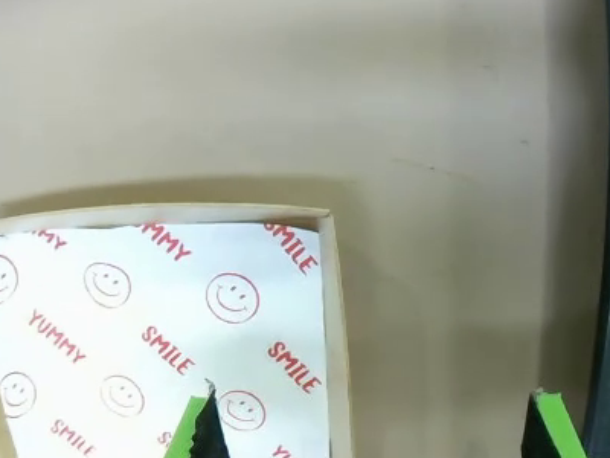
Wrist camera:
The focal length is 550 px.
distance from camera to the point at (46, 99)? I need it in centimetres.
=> Around 17 centimetres
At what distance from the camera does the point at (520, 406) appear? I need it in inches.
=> Around 7 inches
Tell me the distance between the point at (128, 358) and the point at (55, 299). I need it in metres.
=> Around 0.03 metres
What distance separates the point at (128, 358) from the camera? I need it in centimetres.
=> Around 19 centimetres
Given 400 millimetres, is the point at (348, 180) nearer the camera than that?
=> Yes
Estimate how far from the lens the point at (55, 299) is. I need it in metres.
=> Around 0.19 metres
